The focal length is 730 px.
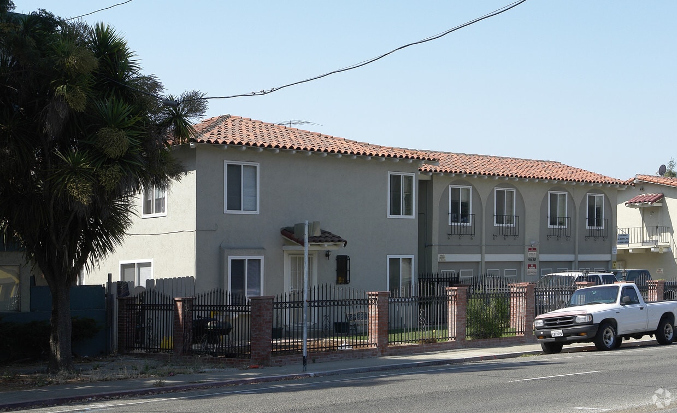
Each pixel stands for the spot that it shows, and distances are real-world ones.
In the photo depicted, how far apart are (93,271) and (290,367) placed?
12.3 m

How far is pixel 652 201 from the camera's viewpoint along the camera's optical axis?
4138 cm

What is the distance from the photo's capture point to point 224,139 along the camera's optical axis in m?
21.8

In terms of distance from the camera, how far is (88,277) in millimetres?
26219

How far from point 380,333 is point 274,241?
6.04 meters

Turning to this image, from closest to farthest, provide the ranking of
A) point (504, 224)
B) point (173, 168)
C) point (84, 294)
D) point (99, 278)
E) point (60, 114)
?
point (60, 114) < point (173, 168) < point (84, 294) < point (99, 278) < point (504, 224)

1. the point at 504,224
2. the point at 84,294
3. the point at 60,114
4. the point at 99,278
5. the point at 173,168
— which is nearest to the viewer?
the point at 60,114

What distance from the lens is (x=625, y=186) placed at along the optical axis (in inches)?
1387

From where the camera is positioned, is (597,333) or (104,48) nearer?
(104,48)

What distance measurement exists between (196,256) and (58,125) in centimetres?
820

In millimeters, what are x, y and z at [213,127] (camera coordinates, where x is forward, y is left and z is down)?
(23375, 3995, -2512)

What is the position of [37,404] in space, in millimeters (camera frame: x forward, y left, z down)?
(12148, 4995, 3282)

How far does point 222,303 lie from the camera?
18094mm

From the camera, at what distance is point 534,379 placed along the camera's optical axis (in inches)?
522

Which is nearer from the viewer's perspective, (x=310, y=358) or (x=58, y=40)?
(x=58, y=40)

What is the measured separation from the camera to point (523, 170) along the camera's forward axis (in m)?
32.2

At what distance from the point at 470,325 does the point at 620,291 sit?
13.6ft

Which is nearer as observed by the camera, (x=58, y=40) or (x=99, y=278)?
(x=58, y=40)

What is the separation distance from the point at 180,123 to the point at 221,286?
7355 millimetres

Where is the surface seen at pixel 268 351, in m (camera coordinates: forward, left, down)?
(16.42, 1.58, 3.25)

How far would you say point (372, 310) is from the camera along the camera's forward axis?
18578 mm

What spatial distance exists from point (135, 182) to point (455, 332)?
32.5ft

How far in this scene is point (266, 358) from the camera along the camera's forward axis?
16422 millimetres
